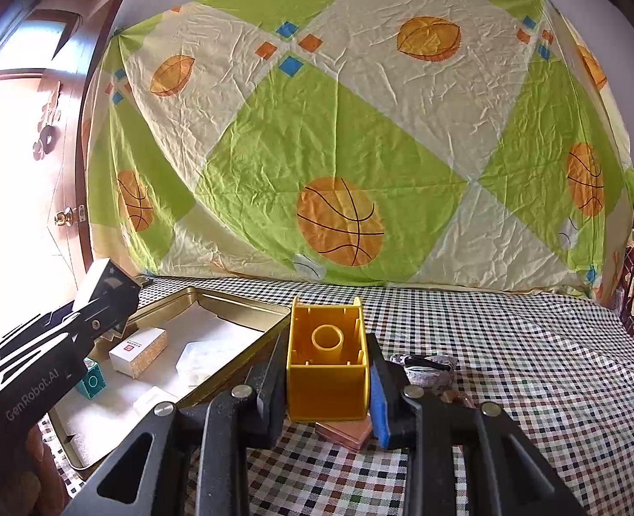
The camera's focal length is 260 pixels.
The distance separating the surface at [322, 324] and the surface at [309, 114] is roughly 42 centimetres.
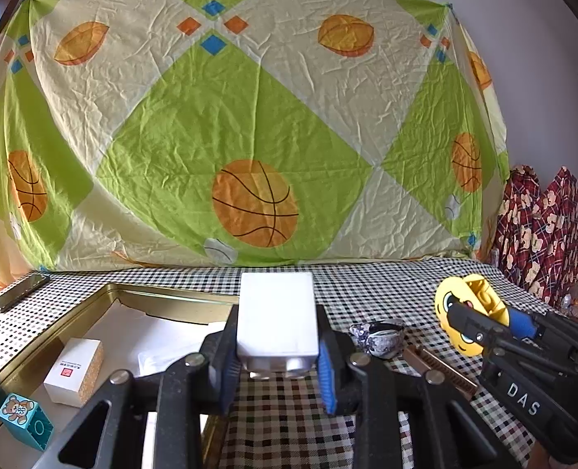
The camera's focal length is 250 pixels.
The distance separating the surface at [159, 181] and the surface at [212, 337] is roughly 38 centimetres.
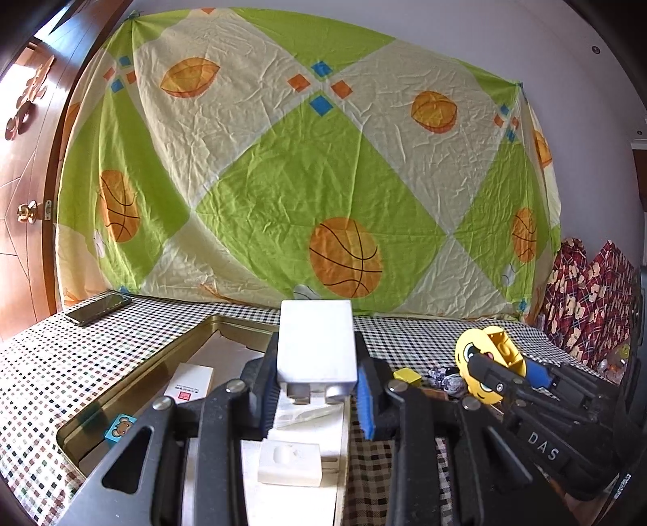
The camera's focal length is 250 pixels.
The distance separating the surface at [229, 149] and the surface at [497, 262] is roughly 69 centimetres.
